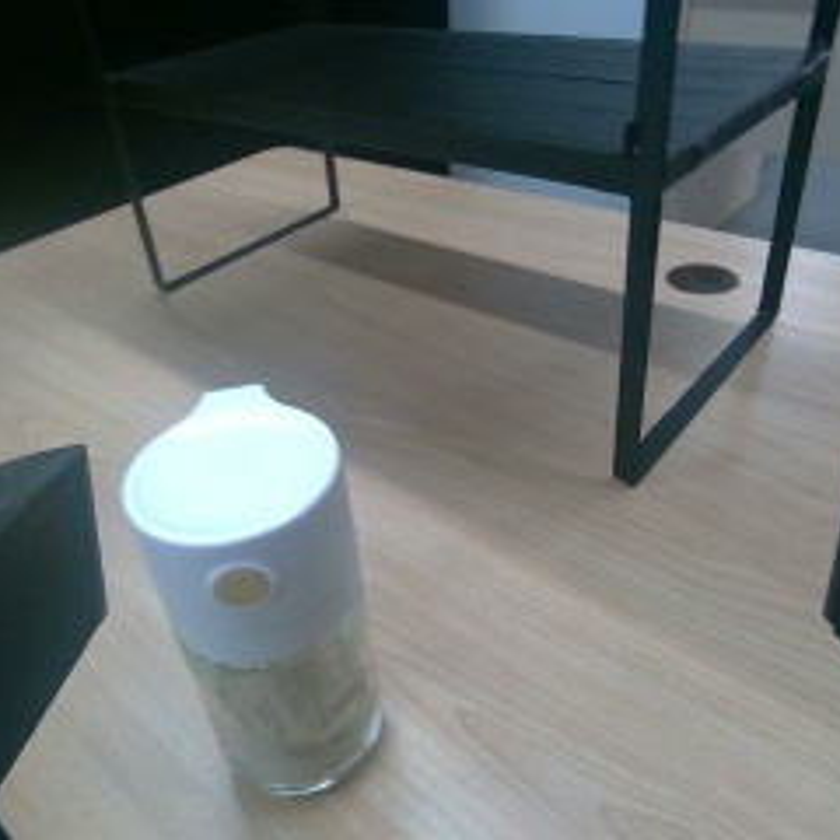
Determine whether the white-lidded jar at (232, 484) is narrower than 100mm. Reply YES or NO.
YES.
